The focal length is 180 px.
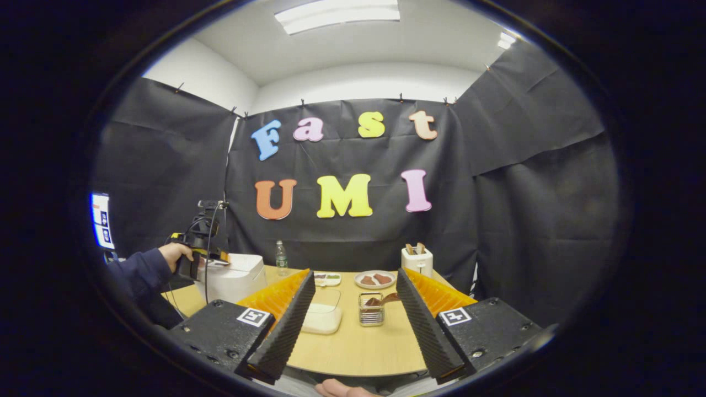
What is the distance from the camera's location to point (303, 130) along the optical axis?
1201 mm

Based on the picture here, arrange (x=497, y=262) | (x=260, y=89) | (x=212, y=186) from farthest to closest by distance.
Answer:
(x=260, y=89) > (x=212, y=186) > (x=497, y=262)

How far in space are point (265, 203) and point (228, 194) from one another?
12.59 inches

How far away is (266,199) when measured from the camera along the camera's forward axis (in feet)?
3.625

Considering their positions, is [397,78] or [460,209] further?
[397,78]

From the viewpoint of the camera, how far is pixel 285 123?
3.957 feet

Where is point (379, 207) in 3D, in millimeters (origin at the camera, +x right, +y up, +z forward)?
(160, -38, 1109)

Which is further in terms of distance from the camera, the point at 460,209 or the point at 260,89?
the point at 260,89

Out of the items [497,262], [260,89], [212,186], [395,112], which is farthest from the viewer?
[260,89]

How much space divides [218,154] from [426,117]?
65.92 inches

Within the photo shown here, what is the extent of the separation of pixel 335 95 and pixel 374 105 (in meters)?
0.418

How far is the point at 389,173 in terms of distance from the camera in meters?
1.142

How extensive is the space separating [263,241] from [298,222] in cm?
29.1

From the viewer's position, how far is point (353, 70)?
150.1 cm

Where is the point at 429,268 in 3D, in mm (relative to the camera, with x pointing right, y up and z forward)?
(334, -337, 678)

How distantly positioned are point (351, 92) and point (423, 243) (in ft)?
5.274

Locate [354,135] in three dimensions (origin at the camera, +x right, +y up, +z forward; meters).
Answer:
(0.004, 0.546, 1.207)

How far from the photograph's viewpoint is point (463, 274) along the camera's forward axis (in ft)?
3.268

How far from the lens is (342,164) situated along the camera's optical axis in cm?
118.2

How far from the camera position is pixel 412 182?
1.106m

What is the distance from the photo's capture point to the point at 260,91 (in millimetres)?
1555

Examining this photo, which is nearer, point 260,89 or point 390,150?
point 390,150

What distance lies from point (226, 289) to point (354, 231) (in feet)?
2.740
